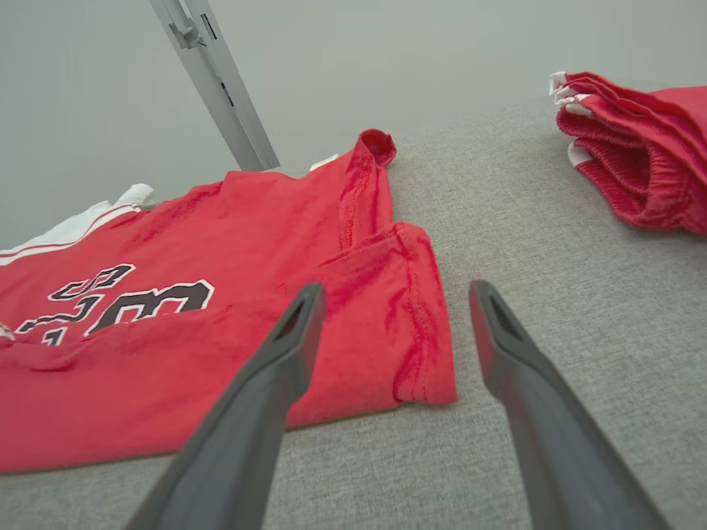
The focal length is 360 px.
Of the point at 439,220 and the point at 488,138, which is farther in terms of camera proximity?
the point at 488,138

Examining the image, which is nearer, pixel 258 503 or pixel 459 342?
pixel 258 503

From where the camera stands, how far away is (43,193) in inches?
28.42

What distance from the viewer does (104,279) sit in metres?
0.28

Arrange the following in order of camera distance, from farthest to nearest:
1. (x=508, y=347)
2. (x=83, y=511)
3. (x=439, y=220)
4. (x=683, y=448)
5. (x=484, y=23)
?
(x=484, y=23)
(x=439, y=220)
(x=83, y=511)
(x=683, y=448)
(x=508, y=347)

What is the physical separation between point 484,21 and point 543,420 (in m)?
0.68

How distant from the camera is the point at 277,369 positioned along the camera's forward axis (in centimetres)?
7.8

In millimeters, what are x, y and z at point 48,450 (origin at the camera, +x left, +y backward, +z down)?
(146, -177, 89)

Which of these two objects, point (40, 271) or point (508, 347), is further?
point (40, 271)

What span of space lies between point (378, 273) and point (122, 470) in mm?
147

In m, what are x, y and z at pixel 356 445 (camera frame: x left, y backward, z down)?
(-0.001, -0.146, 0.073)

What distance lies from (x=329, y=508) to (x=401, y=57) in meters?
0.63

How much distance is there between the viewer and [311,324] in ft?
0.30

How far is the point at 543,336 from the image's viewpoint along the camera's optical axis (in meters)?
0.16

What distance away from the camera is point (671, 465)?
11.2 centimetres

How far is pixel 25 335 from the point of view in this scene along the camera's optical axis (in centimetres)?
25.7

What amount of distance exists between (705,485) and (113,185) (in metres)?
0.87

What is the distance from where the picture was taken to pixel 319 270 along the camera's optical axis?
194 mm

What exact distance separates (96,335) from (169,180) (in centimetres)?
57.7

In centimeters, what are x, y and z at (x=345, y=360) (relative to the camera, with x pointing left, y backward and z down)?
(0.4, -15.5, 4.1)

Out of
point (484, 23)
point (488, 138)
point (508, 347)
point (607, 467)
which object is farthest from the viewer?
point (484, 23)

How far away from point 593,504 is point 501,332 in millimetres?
38

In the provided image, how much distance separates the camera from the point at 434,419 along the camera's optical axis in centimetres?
14.5
